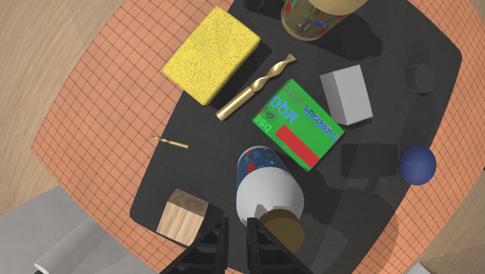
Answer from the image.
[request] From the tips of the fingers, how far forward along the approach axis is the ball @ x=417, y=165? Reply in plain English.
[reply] The approach depth from the fingertips to the ball @ x=417, y=165 is about 141 millimeters.
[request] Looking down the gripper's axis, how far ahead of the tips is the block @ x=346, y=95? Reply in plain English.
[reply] The axial distance from the jaws to the block @ x=346, y=95 is 142 millimeters.
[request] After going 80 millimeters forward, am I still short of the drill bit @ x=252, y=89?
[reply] Yes
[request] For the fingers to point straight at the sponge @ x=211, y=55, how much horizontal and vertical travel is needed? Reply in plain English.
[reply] Centering the claw on the sponge @ x=211, y=55 means moving it 29 millimeters left and 114 millimeters up.
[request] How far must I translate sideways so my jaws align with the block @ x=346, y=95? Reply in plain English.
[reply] The off-center distance of the block @ x=346, y=95 from the gripper centerline is 118 millimeters right.
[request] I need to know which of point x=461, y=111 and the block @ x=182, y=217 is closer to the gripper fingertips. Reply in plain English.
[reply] Given point x=461, y=111 and the block @ x=182, y=217, the closer one to the gripper is the block @ x=182, y=217.
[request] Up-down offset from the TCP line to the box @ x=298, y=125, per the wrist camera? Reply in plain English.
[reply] Aligning the fingers with the box @ x=298, y=125, as seen in the wrist camera, takes a vertical move of 37 millimeters up.
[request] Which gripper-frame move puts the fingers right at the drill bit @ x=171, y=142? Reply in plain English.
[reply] I can touch the drill bit @ x=171, y=142 with my fingertips by moving 85 millimeters left, 12 millimeters up and 186 millimeters forward.
